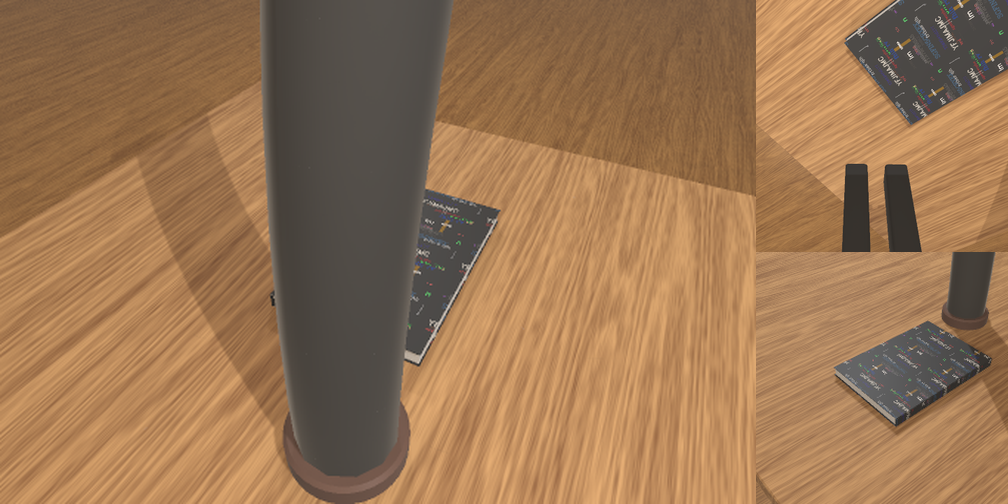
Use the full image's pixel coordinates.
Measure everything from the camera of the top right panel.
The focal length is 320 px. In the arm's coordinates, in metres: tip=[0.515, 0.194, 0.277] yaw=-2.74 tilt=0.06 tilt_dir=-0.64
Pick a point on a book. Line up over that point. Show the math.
Book: at (950, 46)
Spot straight below the gripper: (871, 9)
Gap right in the image ~ 0.096 m
Gap up in the image ~ -0.037 m
Image right, in the arm's axes = (cos(yaw), sin(yaw)) = (cos(-2.74), sin(-2.74)) = (-0.920, -0.391)
Image up, in the arm's axes = (-sin(yaw), cos(yaw)) = (0.391, -0.920)
Move = gap right * image right + gap up * image up = 0.096 * (-0.920, -0.391) + (-0.037) * (0.391, -0.920) = (-0.103, -0.003) m
Target = tip + move = (0.515, 0.194) + (-0.103, -0.003) = (0.412, 0.191) m
Distance to move = sqrt((-0.103)**2 + (-0.003)**2) = 0.103 m
Lined up before the move (within 0.02 m)? 0.103 >= 0.02, so no
